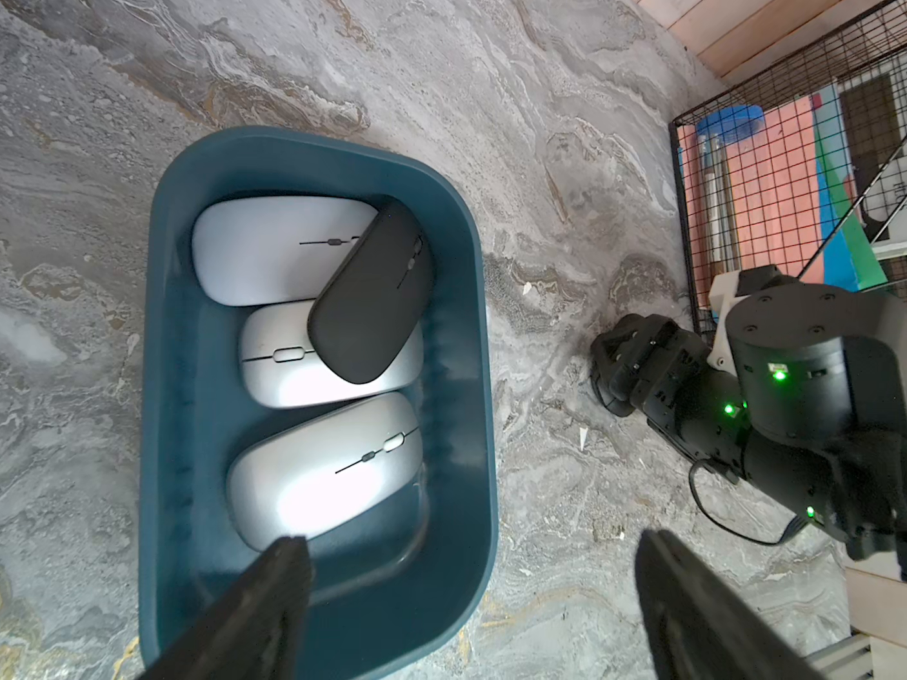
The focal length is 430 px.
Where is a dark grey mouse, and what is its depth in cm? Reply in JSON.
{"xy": [370, 304], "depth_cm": 23.5}
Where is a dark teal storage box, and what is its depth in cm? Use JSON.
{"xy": [404, 562], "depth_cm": 27.5}
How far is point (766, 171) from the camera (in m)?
0.48
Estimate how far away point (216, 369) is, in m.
0.24
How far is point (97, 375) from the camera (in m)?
0.21
